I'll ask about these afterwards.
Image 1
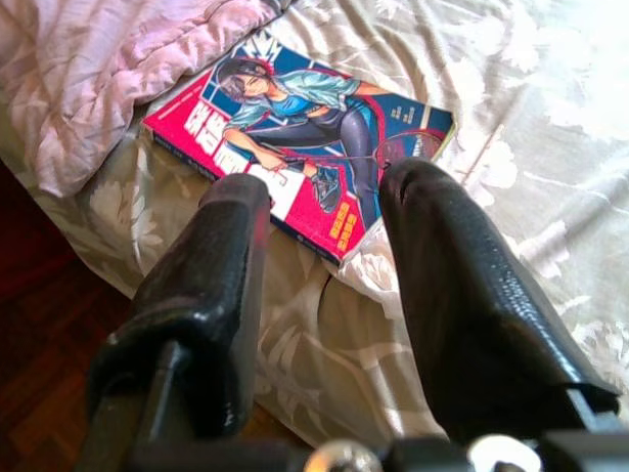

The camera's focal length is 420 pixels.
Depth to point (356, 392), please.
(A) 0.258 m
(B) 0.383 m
(A)
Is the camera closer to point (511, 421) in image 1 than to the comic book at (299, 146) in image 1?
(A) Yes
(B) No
(A)
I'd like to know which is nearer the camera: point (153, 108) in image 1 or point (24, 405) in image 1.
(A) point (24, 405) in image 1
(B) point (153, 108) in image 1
(B)
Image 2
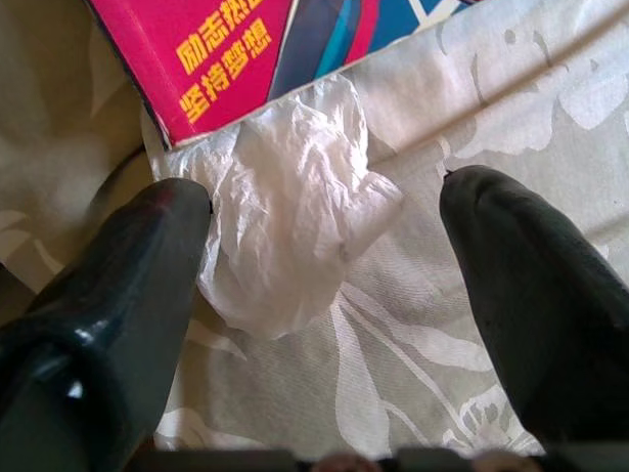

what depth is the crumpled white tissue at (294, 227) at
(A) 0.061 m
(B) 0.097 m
(B)
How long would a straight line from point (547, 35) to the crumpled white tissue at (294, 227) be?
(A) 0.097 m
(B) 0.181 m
(A)
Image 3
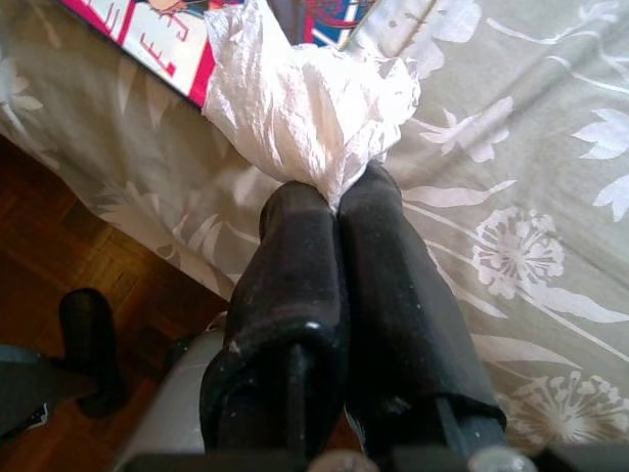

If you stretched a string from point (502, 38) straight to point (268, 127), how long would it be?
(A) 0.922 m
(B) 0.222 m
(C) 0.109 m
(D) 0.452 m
(B)
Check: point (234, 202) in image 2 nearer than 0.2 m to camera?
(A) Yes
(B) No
(A)
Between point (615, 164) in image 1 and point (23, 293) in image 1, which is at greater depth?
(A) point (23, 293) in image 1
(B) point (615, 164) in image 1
(A)
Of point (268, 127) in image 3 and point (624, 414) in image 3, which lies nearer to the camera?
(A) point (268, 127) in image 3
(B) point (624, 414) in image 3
(A)
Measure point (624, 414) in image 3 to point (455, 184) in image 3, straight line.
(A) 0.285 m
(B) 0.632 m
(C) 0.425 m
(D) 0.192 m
(D)
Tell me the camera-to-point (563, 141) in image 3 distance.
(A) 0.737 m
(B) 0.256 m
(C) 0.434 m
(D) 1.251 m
(B)
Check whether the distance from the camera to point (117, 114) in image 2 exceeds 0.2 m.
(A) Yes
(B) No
(B)
